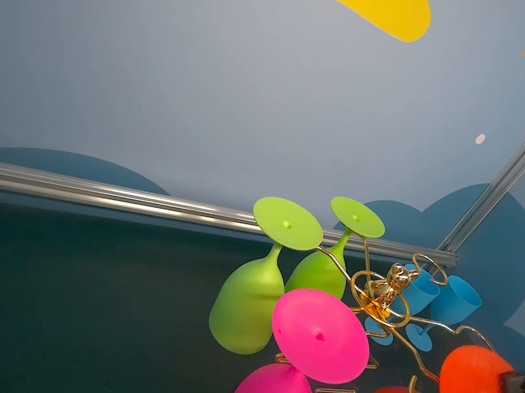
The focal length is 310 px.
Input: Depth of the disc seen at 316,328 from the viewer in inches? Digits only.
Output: 9
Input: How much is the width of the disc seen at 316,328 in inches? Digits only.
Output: 3
